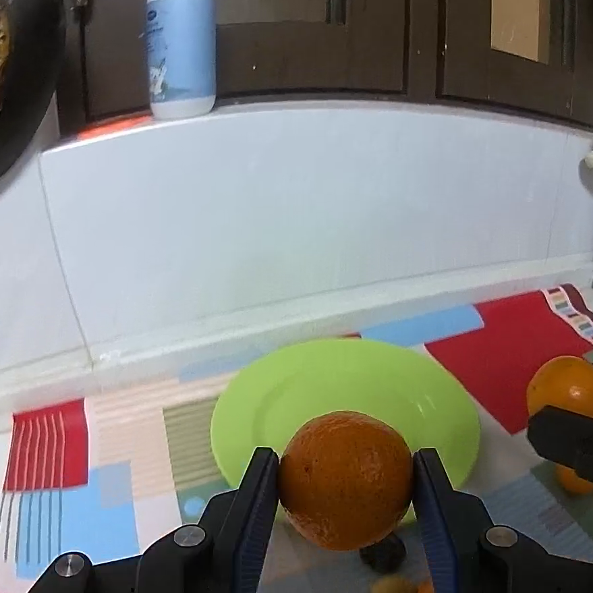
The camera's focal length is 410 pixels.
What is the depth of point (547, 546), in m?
0.248
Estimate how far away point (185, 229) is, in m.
0.328
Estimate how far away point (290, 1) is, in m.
0.308
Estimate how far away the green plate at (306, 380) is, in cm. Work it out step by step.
Physical size ≈ 22.2 cm
Opposite edges: (213, 413), (476, 412)
Apparent size = √((476 - 213)² + (413 - 412)²) = 263 px
Depth = focal length × physical size / apparent size = 410 × 22.2 / 263 = 34.6 cm
